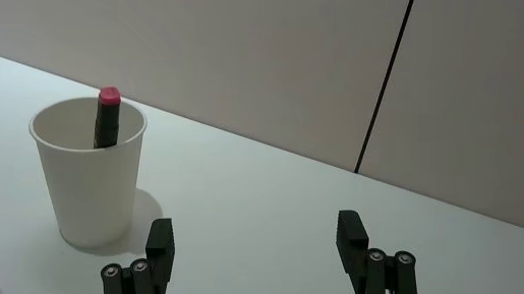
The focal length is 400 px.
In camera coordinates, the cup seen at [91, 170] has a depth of 29.6 centimetres.
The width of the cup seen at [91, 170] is 7.4 centimetres.
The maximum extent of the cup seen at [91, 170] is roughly 13.0 centimetres.
